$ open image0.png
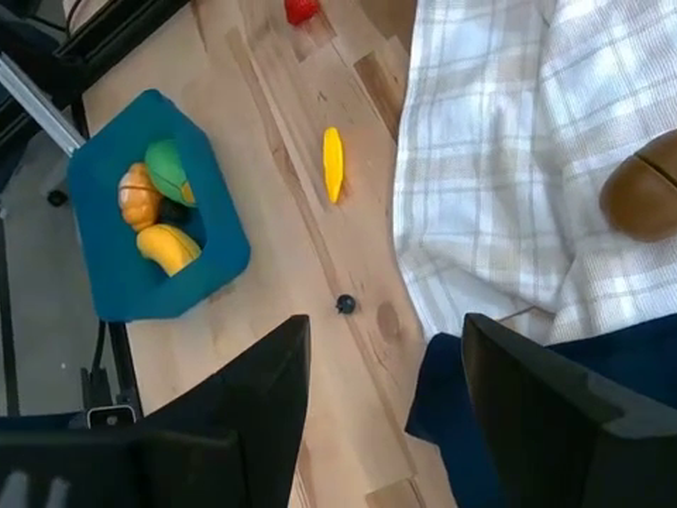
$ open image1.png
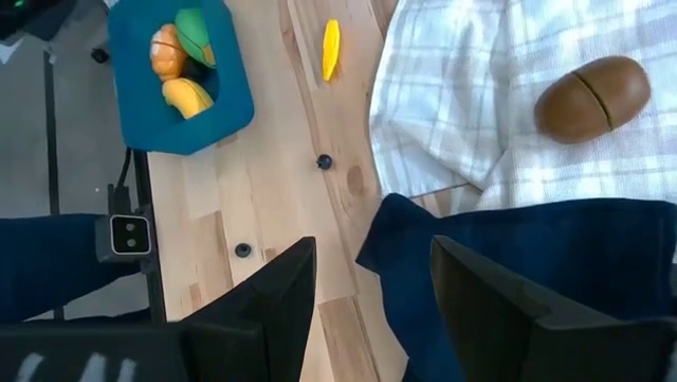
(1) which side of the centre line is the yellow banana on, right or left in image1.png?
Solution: Left.
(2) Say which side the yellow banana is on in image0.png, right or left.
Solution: Left.
